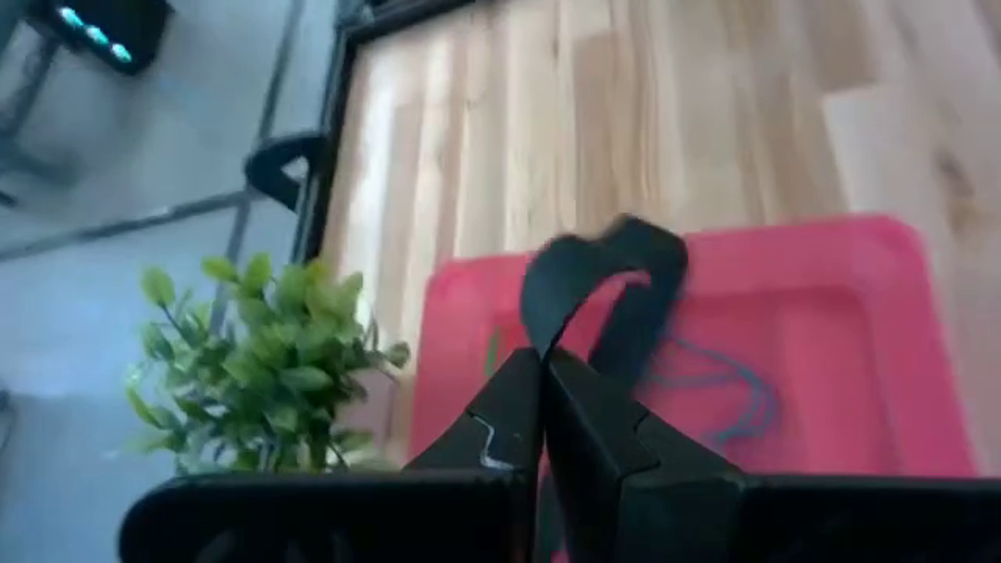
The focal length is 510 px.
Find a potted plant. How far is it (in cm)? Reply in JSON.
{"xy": [255, 385], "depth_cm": 25.9}
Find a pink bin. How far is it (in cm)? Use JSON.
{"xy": [807, 297], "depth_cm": 28.5}
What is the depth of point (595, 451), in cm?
6.7
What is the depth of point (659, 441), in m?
0.07
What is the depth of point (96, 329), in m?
2.20
